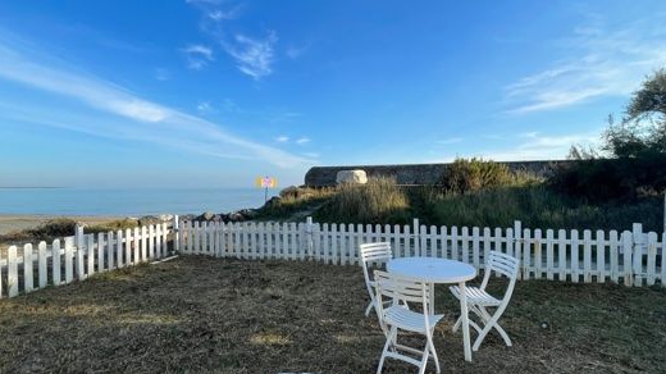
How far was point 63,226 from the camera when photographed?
38.9ft

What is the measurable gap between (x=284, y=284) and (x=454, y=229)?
3.02 metres

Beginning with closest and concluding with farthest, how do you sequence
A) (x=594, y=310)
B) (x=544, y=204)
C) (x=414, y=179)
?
(x=594, y=310), (x=544, y=204), (x=414, y=179)

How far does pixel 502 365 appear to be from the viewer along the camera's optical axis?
362 centimetres

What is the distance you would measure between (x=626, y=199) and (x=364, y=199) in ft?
22.9

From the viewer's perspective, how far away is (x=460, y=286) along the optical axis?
3.90 metres

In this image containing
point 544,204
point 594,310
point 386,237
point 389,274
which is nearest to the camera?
point 389,274

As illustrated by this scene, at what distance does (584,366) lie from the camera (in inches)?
142

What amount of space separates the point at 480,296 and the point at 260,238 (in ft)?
17.4

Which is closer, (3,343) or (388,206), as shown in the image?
(3,343)

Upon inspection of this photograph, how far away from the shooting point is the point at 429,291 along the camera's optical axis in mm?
4162

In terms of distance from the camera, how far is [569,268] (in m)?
6.89

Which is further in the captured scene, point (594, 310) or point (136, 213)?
point (136, 213)

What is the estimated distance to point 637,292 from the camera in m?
6.00

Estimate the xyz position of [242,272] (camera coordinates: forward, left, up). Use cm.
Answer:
(732, 162, -153)

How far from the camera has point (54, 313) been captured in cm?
494

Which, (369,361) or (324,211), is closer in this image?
(369,361)

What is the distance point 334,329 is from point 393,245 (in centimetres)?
364

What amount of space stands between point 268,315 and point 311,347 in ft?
3.62

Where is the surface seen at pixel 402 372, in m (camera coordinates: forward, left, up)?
(3.52, -0.59, -1.58)

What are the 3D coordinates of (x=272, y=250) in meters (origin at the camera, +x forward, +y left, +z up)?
(8.62, 1.28, -1.34)

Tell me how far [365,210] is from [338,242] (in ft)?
10.3

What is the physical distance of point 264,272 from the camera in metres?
7.32
